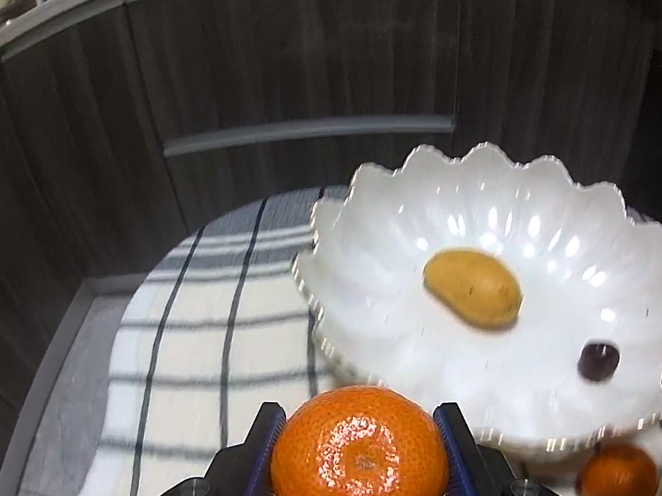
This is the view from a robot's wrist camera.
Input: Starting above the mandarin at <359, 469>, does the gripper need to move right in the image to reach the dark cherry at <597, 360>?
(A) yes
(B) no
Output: A
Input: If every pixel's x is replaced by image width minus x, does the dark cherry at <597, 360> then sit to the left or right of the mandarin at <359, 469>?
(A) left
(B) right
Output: A
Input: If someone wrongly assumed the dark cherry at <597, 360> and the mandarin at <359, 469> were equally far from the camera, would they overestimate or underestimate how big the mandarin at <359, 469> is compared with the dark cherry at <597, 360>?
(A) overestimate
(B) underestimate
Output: A
